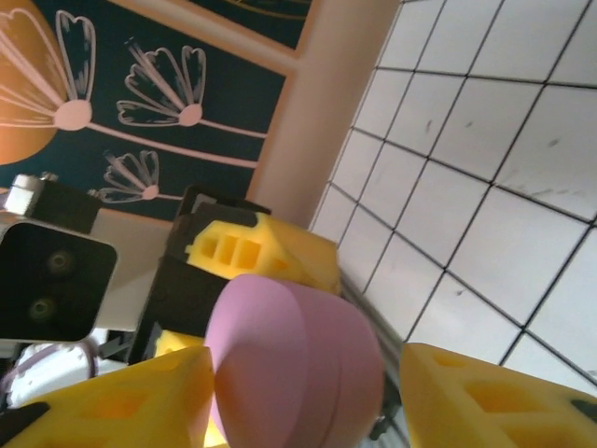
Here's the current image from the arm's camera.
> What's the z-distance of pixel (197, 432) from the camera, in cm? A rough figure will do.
8 centimeters
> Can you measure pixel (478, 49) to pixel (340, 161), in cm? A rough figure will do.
27 centimeters
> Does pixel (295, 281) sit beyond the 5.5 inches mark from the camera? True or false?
false
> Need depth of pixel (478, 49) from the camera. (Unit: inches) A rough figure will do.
16 inches
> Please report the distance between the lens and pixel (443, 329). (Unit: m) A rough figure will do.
0.38 meters
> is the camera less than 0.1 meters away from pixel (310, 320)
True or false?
true
